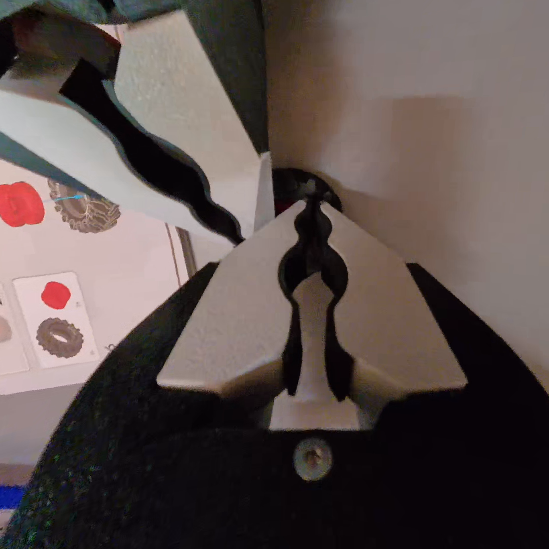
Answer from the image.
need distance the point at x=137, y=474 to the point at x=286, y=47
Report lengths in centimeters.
17.3 centimeters
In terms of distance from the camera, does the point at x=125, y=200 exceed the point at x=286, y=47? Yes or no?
no
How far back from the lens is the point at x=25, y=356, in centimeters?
21.1 centimeters
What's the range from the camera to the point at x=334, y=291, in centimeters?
11.0 centimeters
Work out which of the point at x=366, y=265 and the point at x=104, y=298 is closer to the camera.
the point at x=366, y=265
